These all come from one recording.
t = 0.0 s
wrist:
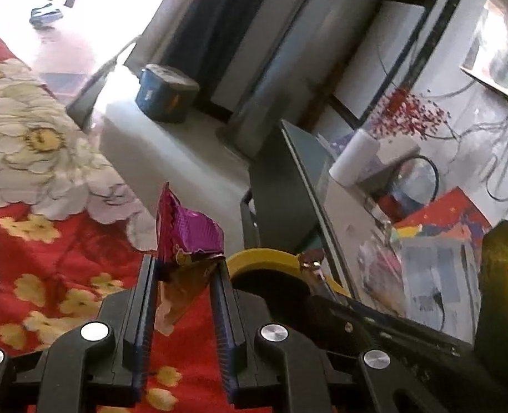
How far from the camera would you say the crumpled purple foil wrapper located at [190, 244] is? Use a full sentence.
The z-distance from the camera to the crumpled purple foil wrapper located at [190, 244] is 11.2 cm.

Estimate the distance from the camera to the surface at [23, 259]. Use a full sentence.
The surface at [23, 259] appears at a camera distance of 18.1 cm.

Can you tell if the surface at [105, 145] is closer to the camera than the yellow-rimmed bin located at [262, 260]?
nope

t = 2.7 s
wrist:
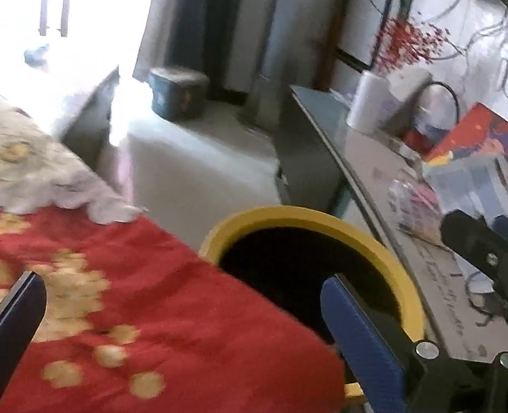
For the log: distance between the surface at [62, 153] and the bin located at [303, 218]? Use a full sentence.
Measured in 3D, the distance from the surface at [62, 153] to the bin located at [303, 218] is 31.3 cm.

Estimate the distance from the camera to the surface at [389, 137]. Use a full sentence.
The surface at [389, 137] is at a depth of 111.7 cm.

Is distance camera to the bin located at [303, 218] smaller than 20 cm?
nope

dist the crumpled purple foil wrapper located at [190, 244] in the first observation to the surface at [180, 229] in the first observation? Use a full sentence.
The segment joining the crumpled purple foil wrapper located at [190, 244] in the first observation and the surface at [180, 229] in the first observation has a length of 0.7 cm.

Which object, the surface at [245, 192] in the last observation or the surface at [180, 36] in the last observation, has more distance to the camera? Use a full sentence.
Of the surface at [245, 192] in the last observation and the surface at [180, 36] in the last observation, the more distant from the viewpoint is the surface at [180, 36] in the last observation.

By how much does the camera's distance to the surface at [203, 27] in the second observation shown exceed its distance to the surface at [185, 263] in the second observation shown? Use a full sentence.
The surface at [203, 27] in the second observation shown is more remote from the camera than the surface at [185, 263] in the second observation shown by 154.6 cm.

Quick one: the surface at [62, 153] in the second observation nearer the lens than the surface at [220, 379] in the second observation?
nope

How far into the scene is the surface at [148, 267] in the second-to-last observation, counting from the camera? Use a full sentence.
The distance between the camera and the surface at [148, 267] in the second-to-last observation comes out to 10.7 cm.

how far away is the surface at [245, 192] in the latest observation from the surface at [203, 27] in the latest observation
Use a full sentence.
The straight-line distance between the surface at [203, 27] in the latest observation and the surface at [245, 192] in the latest observation is 108.3 cm.

